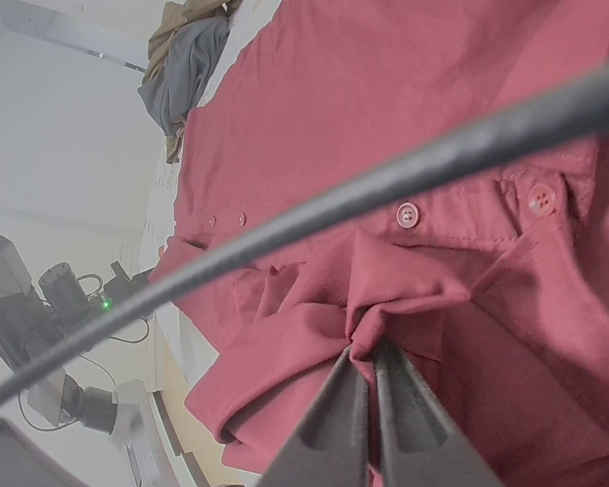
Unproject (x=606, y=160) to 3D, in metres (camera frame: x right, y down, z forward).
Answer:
(0.092, -0.023, 0.050)

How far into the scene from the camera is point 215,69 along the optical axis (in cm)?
55.4

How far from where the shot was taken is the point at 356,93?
151 mm

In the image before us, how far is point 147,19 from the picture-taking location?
147.1 centimetres

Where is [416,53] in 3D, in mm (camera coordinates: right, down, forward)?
(53, -96, 111)

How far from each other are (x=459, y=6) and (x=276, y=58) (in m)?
0.214

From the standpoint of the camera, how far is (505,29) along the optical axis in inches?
2.73

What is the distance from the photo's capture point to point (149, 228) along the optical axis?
1.015 meters

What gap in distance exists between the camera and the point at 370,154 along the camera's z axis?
5.66 inches

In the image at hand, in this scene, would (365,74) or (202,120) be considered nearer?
(365,74)

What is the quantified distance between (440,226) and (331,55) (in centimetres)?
15.1

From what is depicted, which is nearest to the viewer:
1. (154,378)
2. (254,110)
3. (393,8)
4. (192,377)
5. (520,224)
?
(520,224)

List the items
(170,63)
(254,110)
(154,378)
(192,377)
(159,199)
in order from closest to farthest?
1. (254,110)
2. (192,377)
3. (170,63)
4. (159,199)
5. (154,378)

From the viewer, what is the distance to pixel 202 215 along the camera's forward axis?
37.1 centimetres

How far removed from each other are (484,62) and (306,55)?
0.528ft

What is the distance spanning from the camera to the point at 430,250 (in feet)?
0.343

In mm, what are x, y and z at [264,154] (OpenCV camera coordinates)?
(-37, -78, 242)

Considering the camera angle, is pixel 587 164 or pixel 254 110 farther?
pixel 254 110

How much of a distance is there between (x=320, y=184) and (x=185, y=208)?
1.138 feet

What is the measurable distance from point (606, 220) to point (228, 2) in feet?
2.785

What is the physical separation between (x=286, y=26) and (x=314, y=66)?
0.109m

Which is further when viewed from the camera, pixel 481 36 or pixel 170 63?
pixel 170 63

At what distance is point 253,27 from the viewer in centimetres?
39.6
